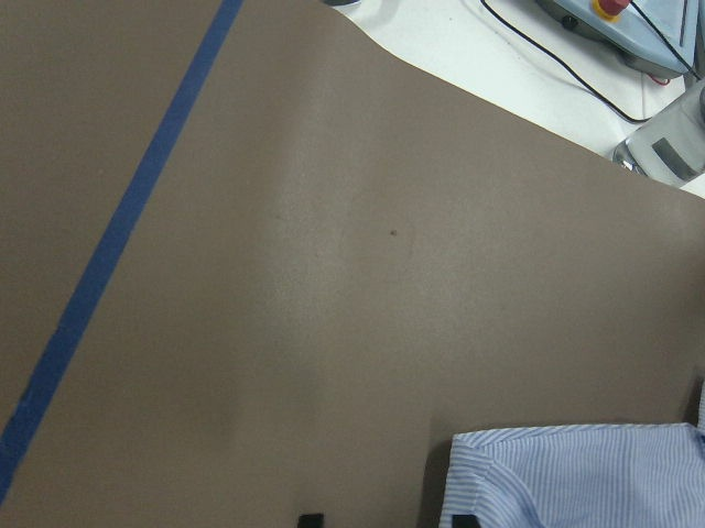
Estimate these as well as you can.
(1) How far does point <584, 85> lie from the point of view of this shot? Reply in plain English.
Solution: Its depth is about 544 mm.
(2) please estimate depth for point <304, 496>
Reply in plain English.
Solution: 206 mm from the camera.
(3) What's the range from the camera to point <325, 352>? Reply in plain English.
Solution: It's roughly 230 mm from the lens.
